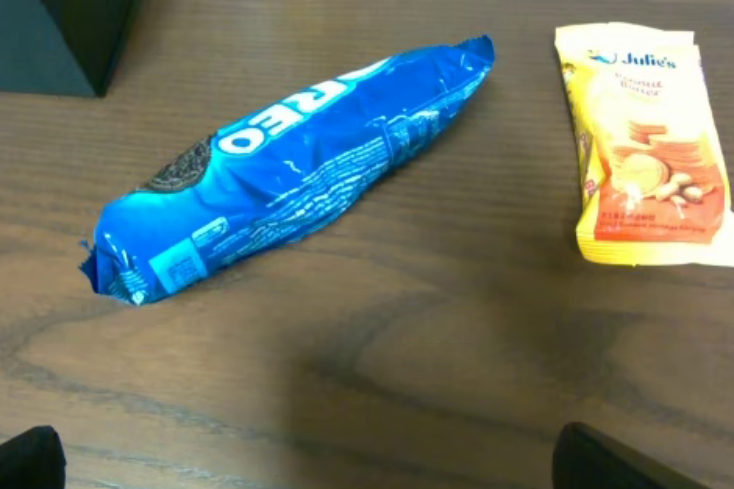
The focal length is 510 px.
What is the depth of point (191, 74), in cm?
26.1
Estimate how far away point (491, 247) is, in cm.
21.5
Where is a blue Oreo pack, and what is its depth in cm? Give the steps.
Position in the image: (260, 186)
Opposite edges: (85, 271), (489, 69)
Size in the image = sqrt((489 - 85)**2 + (271 - 69)**2) = 452 px
Physical size ~ 17.4 cm
Depth = focal length * physical size / size in the image = 510 * 17.4 / 452 = 19.6 cm
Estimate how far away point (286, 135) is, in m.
0.195
